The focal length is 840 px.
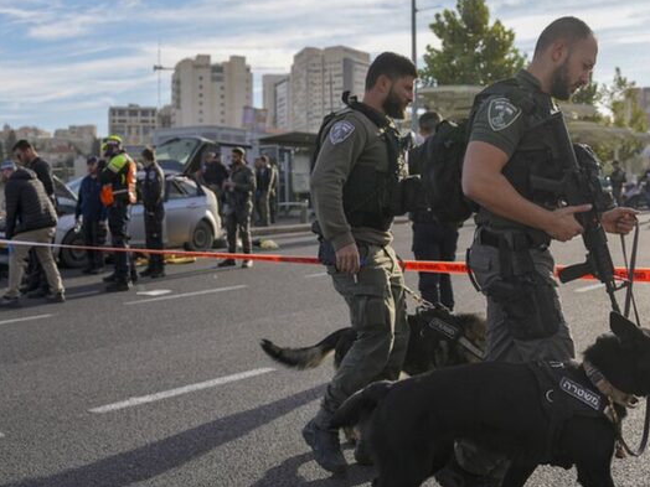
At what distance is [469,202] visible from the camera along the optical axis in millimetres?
3421

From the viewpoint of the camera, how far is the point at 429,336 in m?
4.36

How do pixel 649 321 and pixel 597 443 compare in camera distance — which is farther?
pixel 649 321

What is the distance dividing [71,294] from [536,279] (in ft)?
27.2

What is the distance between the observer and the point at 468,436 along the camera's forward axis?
2.97 metres

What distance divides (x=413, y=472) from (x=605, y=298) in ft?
23.1

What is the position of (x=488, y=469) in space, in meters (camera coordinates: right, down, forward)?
(0.64, 0.90, 3.43)

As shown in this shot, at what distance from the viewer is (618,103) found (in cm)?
5530

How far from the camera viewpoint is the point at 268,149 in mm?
26737

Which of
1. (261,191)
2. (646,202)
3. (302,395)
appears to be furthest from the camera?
(646,202)

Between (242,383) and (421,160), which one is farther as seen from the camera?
(242,383)

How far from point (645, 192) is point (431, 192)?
30.8 m

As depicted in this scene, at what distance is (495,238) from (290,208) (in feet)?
77.6

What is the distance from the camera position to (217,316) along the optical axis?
8.54 m

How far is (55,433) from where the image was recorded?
15.2ft

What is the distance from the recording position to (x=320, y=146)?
12.9ft

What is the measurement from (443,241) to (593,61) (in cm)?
362

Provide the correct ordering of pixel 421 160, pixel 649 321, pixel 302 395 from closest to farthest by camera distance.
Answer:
pixel 421 160 < pixel 302 395 < pixel 649 321

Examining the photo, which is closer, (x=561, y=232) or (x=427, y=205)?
(x=561, y=232)

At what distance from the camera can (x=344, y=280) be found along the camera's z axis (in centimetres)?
405

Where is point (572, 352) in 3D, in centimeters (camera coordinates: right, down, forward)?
(94, 42, 333)

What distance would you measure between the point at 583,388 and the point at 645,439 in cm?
35

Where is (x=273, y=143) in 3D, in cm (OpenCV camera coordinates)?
(-161, -314, 2606)
